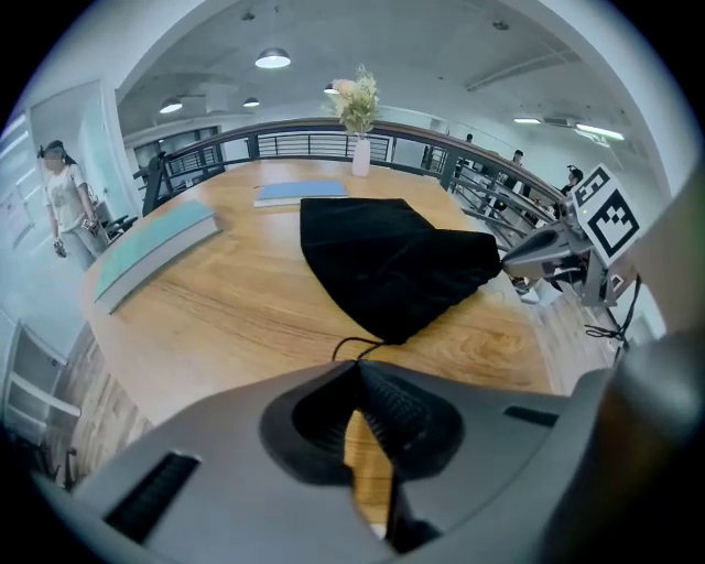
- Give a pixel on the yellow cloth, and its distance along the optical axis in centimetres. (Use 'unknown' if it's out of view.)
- unknown
